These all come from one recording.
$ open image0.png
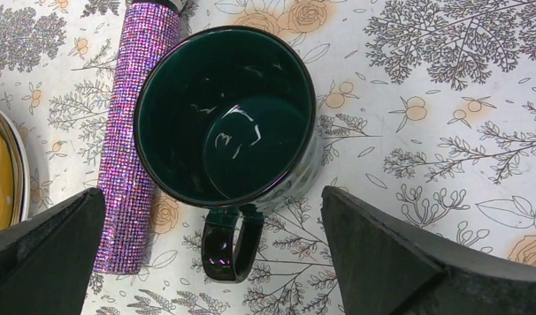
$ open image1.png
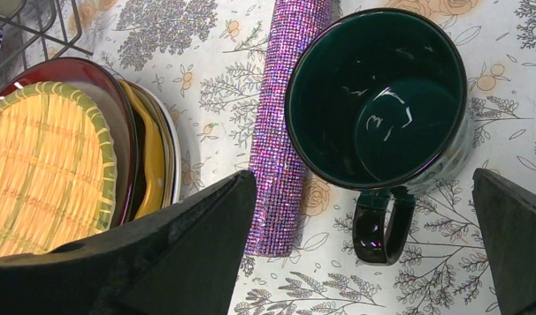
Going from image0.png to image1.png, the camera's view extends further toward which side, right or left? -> left
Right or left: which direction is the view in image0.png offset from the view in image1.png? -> right
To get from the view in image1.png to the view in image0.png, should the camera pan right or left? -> right
